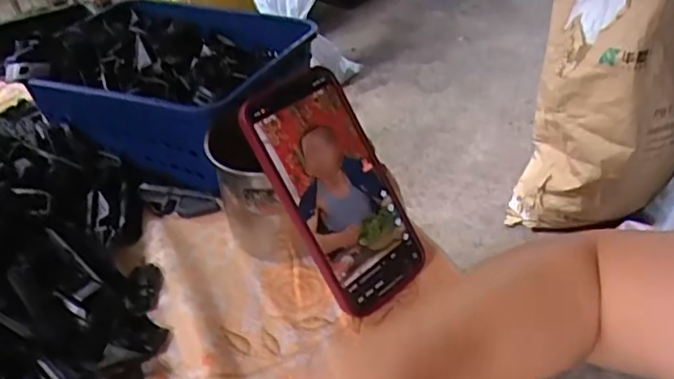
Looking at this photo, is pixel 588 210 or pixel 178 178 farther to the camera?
pixel 588 210

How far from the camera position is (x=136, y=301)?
1.343ft

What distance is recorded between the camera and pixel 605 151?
4.586 feet

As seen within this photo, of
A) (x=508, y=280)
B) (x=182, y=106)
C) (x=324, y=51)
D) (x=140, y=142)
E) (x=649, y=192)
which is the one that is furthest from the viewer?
(x=649, y=192)

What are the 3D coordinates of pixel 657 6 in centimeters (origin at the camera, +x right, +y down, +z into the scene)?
(117.5, -66.9, 214.4)

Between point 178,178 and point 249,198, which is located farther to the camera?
point 178,178

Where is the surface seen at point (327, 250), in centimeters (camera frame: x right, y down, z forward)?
(-0.6, 4.0, 38.3)

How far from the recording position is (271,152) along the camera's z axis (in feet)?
1.183

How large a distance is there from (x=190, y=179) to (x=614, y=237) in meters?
0.323

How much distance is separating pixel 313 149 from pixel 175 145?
5.72 inches

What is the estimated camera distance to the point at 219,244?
1.499ft

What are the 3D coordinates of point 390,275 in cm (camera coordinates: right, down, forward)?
(3.8, 5.9, 40.7)

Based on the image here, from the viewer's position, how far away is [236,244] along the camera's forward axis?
44.9cm

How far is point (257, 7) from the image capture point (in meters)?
1.274

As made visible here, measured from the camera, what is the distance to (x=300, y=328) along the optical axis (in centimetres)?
39.3

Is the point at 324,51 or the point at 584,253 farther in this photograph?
the point at 324,51

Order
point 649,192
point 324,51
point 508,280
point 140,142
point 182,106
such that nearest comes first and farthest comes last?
point 508,280 → point 182,106 → point 140,142 → point 324,51 → point 649,192

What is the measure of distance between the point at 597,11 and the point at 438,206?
110.6 centimetres

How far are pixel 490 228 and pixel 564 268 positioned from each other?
1147 mm

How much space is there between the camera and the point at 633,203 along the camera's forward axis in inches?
62.31

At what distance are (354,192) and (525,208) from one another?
3.816 ft

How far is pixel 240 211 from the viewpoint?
426 millimetres

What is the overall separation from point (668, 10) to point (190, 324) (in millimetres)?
2425
